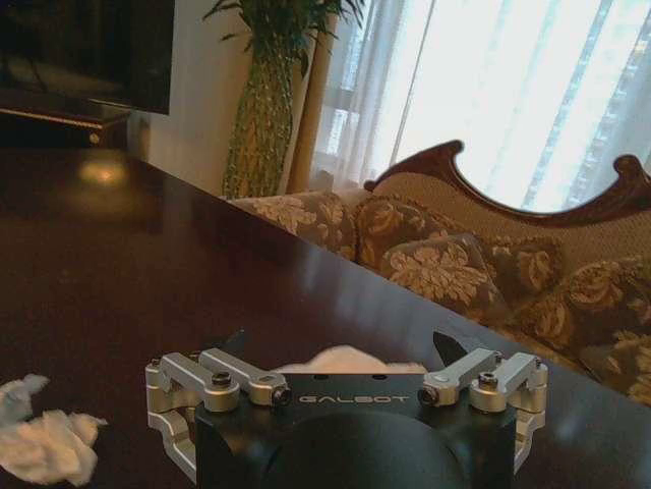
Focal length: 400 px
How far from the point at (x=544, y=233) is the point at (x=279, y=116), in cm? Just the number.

123.3

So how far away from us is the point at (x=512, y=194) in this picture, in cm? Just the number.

192.7

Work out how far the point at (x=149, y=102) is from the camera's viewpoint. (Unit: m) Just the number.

2.052

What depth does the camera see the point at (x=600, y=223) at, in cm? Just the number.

124.5

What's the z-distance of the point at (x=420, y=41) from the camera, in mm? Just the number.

2069

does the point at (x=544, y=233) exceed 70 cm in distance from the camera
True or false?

true

